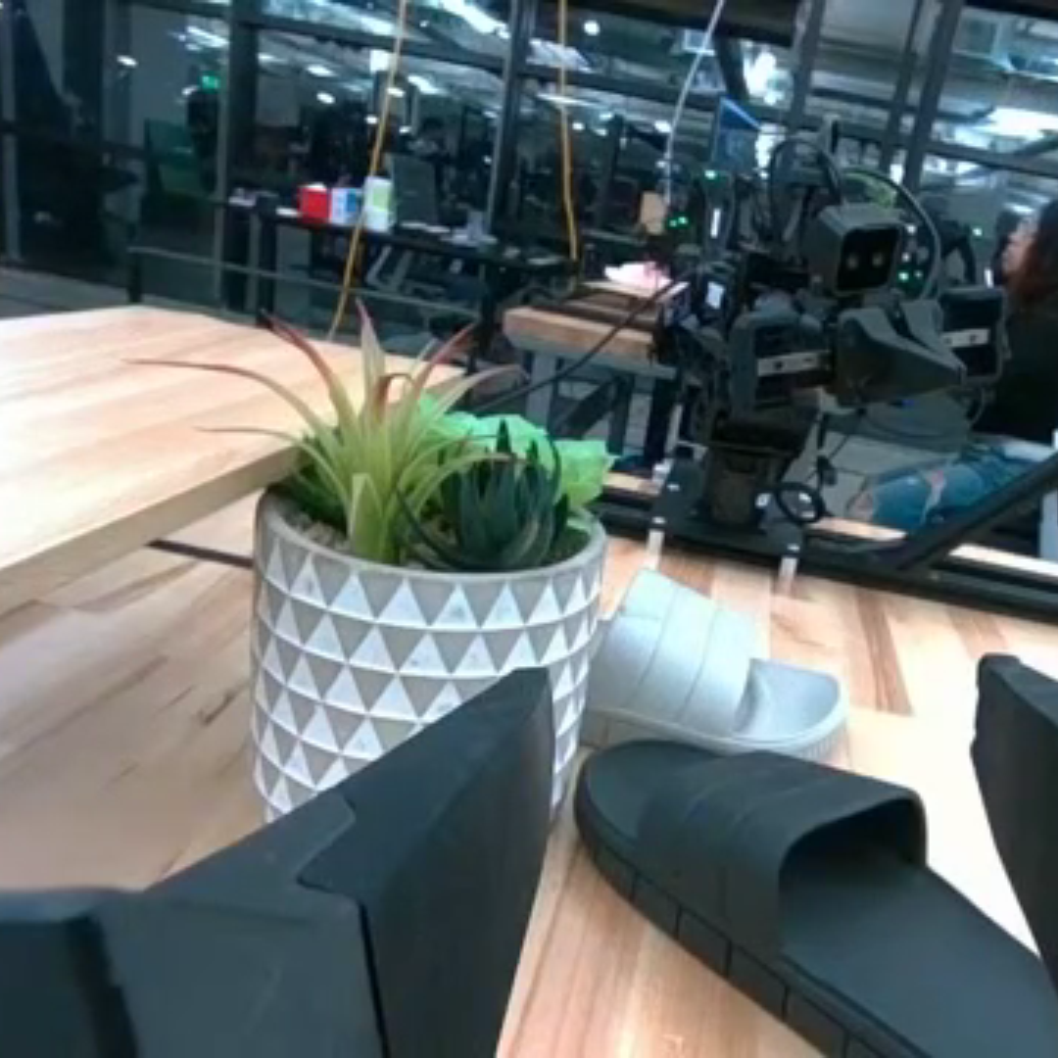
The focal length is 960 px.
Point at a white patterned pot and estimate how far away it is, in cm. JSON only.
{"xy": [383, 642], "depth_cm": 32.0}
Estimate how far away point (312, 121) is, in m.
4.30
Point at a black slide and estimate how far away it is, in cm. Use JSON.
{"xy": [756, 847], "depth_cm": 32.1}
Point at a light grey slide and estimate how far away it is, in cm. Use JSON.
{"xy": [683, 689], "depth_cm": 45.5}
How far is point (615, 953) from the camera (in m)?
0.34
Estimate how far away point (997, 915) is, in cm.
40.1
